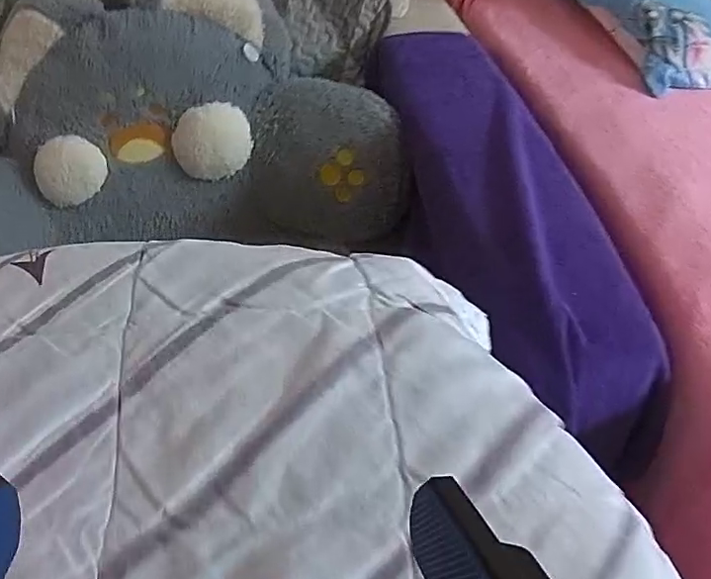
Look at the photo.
Q1. Of the surface at (571, 319) and the surface at (28, 545), which one is farther from the camera?
A1. surface at (571, 319)

Q2. What's the depth of the surface at (189, 294) in this frame? Answer in mm. Number only.
A2. 269

Q3. Taking the surface at (144, 549) as the closer one, how much farther is the surface at (582, 135)? Answer in mm. Number only.
A3. 423

Q4. Is the surface at (292, 3) located more distant from the camera compared to the surface at (452, 397)?
A4. Yes.

